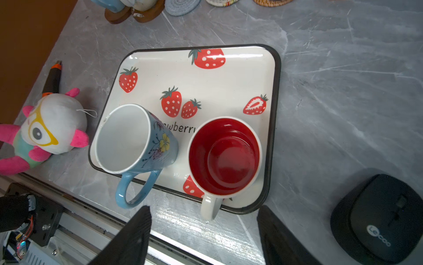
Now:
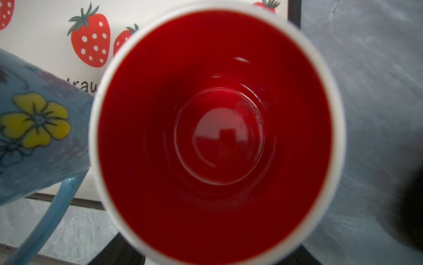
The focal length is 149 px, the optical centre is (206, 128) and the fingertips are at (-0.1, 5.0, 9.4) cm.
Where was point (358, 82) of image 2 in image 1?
[310, 144]
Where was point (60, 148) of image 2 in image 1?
[166, 154]
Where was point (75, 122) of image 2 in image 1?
[170, 144]
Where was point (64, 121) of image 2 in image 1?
[168, 144]
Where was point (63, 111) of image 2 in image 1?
[169, 139]
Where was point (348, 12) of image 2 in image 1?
[306, 107]
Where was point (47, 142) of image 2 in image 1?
[164, 151]
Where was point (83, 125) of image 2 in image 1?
[171, 146]
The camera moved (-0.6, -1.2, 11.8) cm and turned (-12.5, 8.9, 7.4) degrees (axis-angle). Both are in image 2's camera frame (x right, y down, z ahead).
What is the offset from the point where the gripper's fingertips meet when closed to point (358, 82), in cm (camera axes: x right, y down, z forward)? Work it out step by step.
In image 1: (310, 144)
Lens distortion: small
Corrected for the turn = (310, 144) rotated by (12.5, -8.9, -7.4) degrees = (279, 100)
Parallax in x = 279 − 358 = -79 px
Pixels from centre = 279 − 206 = 73 px
Depth = (focal length × move right − pixels from centre × move ahead) ÷ parallax = (149 × (-0.6) − 73 × 11.8) ÷ (-79) = (-89.4 − 861.4) ÷ (-79) = -950.8 ÷ (-79) = 12.0 cm
Right of the camera ≈ 12.3 cm
Down from the camera ≈ -3.5 cm
Offset = (right, down, depth) − fingertips = (12.3, -3.5, 12.0) − (-0.1, 5.0, 9.4) = (12.4, -8.5, 2.6) cm
Between the fingers? no
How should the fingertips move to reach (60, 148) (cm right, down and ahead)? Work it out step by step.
In image 1: (166, 154)
Lens distortion: small
Corrected for the turn = (166, 154) rotated by (12.5, -8.9, -7.4) degrees = (143, 128)
Parallax in x = 143 − 60 = 83 px
Pixels from centre = 143 − 206 = -63 px
Depth = (focal length × move right − pixels from centre × move ahead) ÷ parallax = (149 × (-0.6) − (-63) × 11.8) ÷ 83 = (-89.4 − (-743.4)) ÷ 83 = 654 ÷ 83 = 7.9 cm
Right of the camera = (x − centre x) × depth ÷ focal length = (60 − 206) × 7.9 ÷ 149 = -7.7 cm
Down from the camera = (y − centre y) × depth ÷ focal length = (148 − 128) × 7.9 ÷ 149 = 1.1 cm
Offset = (right, down, depth) − fingertips = (-7.7, 1.1, 7.9) − (-0.1, 5.0, 9.4) = (-7.6, -3.9, -1.5) cm
Between the fingers? no
